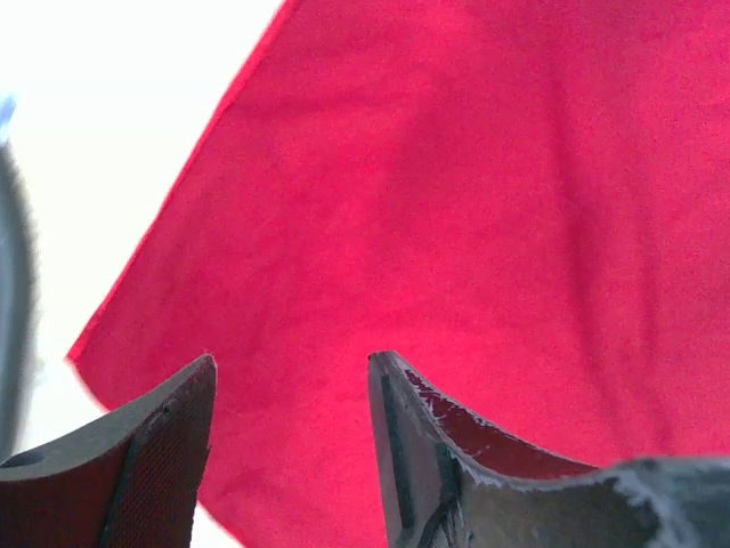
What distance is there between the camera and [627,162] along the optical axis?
0.247 m

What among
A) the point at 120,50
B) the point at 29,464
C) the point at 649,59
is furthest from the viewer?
the point at 120,50

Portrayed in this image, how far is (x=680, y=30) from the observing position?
0.237 m

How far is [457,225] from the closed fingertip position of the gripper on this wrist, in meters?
0.150

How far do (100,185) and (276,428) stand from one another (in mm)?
203

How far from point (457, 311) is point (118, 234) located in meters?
0.230

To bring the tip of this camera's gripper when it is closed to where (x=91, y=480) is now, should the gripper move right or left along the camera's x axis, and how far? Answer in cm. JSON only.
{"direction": "left", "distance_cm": 1.8}

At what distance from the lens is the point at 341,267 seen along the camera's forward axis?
287 mm

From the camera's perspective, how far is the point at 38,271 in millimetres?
343

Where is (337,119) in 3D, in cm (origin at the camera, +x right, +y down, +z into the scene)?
(-1.6, -8.8, 27.8)

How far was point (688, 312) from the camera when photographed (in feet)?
0.815

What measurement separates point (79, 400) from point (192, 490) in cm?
28.7

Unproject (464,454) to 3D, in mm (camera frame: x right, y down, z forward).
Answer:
(16, 29, 80)

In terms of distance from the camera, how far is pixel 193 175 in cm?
30.4

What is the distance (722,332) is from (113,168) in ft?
1.187

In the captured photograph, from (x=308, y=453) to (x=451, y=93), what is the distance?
8.96 inches

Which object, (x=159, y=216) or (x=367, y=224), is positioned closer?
(x=367, y=224)

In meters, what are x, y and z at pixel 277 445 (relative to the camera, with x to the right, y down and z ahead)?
(-0.057, 0.111, 0.311)

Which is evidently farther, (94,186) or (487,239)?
(94,186)

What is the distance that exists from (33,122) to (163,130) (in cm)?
11.1

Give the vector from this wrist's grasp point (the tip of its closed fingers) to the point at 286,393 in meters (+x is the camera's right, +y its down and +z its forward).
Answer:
(-0.030, 0.049, 0.158)

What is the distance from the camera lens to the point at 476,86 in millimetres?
260

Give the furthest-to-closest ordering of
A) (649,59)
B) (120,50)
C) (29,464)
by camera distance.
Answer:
(120,50), (649,59), (29,464)

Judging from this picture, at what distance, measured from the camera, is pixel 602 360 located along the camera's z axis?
26.0 cm

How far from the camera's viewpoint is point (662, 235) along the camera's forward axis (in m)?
0.247

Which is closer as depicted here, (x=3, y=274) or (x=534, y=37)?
(x=534, y=37)

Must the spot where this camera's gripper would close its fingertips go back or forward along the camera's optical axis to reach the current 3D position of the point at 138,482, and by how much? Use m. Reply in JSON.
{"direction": "back", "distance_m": 0.065}
